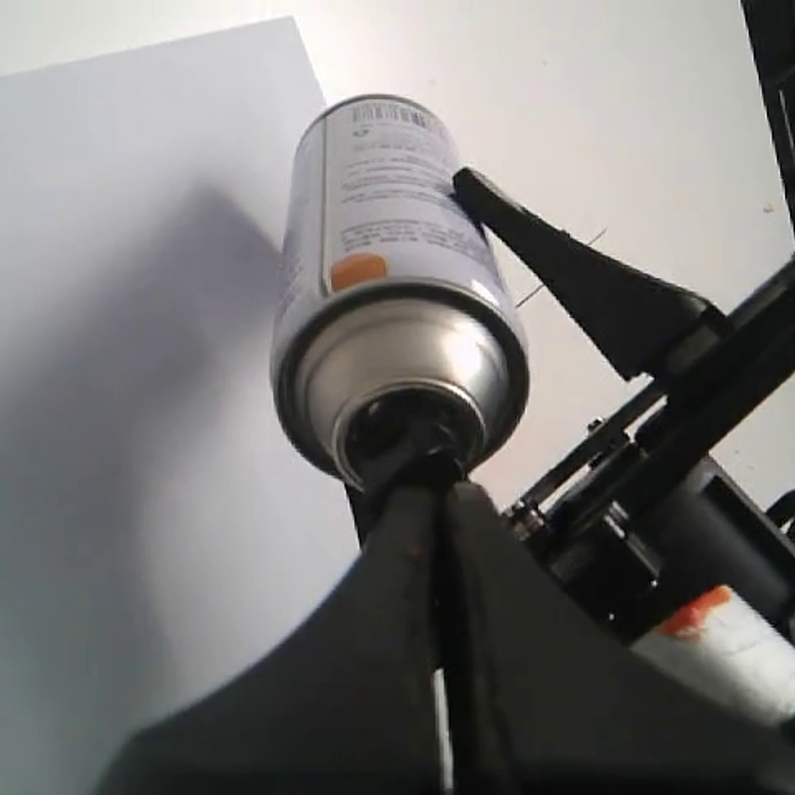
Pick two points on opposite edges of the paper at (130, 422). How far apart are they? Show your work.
True size ~ 21.1 cm
Opposite edges: (130, 52), (130, 727)
Size in pixels = 727 - 52 = 675 px
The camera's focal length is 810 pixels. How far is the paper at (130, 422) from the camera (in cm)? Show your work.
Depth = focal length * true size / size in pixels = 810 * 21.1 / 675 = 25.3 cm
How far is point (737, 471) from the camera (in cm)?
59.7
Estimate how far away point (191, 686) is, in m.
0.265
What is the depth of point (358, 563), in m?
0.092
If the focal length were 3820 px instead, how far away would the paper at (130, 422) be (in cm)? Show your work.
Depth = focal length * true size / size in pixels = 3820 * 21.1 / 675 = 119.4 cm
